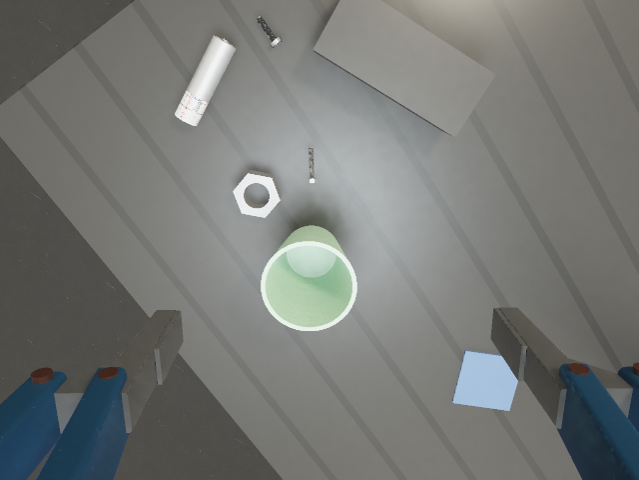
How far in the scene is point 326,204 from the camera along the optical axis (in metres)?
0.45

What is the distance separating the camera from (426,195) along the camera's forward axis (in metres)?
0.44

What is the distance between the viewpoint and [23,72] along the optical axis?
1.02 m

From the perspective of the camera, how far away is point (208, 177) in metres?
0.44

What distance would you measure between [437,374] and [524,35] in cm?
28.6

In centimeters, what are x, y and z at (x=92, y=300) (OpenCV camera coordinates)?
(-47.0, 12.5, 114.6)

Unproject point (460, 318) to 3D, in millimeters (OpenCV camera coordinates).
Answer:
(121, 67, 474)

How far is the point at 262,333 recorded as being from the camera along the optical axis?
48.0cm

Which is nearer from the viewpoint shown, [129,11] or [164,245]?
[129,11]

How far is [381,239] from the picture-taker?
0.45 metres

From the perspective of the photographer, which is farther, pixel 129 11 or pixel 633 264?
pixel 633 264

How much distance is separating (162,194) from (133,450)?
999 mm

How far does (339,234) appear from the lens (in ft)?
1.49

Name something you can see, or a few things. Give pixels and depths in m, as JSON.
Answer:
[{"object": "block", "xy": [403, 62], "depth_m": 0.373}, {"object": "nut", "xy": [249, 204], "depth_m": 0.433}, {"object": "cup", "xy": [309, 281], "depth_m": 0.454}, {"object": "tile", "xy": [484, 381], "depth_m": 0.488}, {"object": "battery", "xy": [205, 80], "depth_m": 0.402}, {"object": "bolt", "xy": [312, 166], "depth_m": 0.433}]

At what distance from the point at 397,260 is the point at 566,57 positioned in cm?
20.0

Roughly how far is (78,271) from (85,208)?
748 millimetres

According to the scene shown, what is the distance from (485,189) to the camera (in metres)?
0.44
